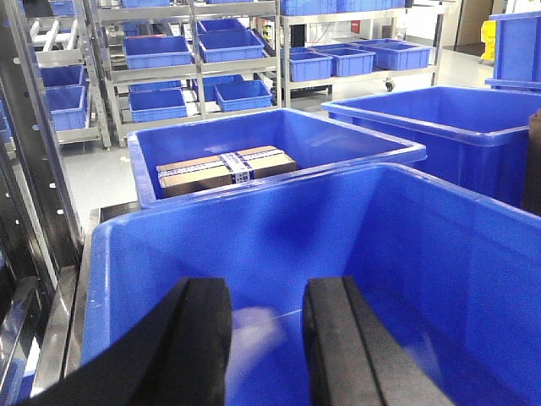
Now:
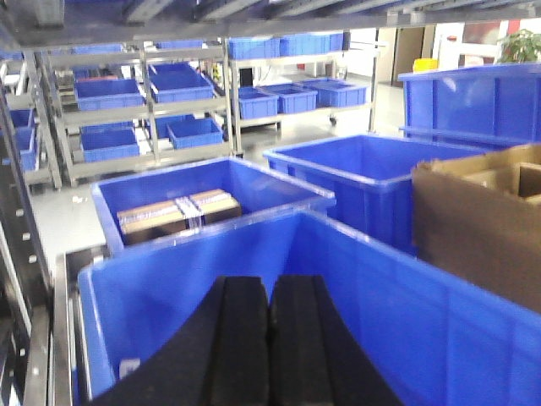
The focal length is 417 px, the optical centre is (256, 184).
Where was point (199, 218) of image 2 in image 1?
[248, 174]
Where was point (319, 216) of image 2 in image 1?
[409, 170]
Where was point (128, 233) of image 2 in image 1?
[166, 187]
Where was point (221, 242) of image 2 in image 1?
[276, 197]
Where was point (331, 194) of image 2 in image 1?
[422, 146]
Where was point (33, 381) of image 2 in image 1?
[49, 351]
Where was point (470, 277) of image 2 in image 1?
out of view
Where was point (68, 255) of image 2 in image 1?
[102, 210]
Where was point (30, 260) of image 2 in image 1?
[59, 214]
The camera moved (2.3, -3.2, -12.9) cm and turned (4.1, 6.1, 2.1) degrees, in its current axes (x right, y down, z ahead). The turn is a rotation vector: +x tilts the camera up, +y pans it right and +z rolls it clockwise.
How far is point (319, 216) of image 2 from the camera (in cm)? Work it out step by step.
Same point in image 1: (409, 170)
Lens distortion: small
With the camera's turn undone = (409, 170) rotated by (-4.1, -6.1, -2.1) degrees = (360, 195)
Parallax in x = 360 - 319 = 41 px
Pixels from centre = 360 - 256 = 104 px
Depth = (focal length × move right - pixels from centre × move ahead) / parallax = (417 × 2.3 - 104 × (-12.9)) / 41 = (959.1 - (-1341.6)) / 41 = 2300.7 / 41 = 56.1 cm
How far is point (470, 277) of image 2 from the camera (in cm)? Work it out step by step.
Same point in image 1: out of view, so can't triangulate
Estimated depth ≈ 58.3 cm
